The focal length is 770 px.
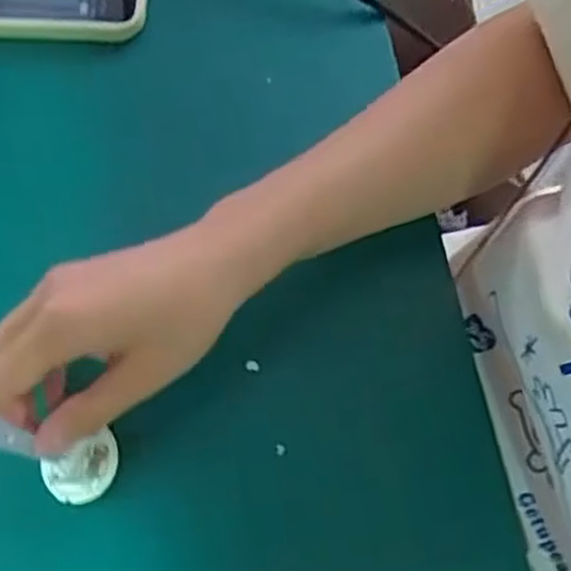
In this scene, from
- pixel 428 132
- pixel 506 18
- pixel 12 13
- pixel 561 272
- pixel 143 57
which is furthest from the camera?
pixel 143 57

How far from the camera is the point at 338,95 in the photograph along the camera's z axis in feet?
1.72

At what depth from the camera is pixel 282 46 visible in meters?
0.47

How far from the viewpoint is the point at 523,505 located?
0.39 meters

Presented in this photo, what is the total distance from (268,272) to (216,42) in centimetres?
19.2

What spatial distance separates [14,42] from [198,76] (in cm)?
11.1

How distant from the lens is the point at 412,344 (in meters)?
0.45

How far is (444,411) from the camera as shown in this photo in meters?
0.45

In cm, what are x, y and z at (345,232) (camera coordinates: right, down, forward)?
(2.6, -2.2, 34.8)

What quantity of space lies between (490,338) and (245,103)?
0.22m

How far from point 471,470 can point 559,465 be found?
0.433 ft

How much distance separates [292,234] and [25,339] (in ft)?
0.38

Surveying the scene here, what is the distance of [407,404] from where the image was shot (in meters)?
0.45

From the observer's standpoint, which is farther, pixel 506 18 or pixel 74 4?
pixel 74 4

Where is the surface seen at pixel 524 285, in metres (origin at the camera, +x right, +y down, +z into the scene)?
(0.096, 0.001, 0.325)

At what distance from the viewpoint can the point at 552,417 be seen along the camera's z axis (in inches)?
12.51

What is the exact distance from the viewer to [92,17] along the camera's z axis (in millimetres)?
419

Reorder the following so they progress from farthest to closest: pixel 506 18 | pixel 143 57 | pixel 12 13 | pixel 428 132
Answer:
pixel 143 57 > pixel 12 13 > pixel 506 18 > pixel 428 132

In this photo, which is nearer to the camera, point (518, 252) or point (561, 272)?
point (561, 272)

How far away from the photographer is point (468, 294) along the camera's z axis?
16.38 inches

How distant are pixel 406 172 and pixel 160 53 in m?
0.19

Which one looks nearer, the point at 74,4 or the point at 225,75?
the point at 74,4

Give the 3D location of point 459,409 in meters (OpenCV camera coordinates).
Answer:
(0.100, 0.073, 0.452)
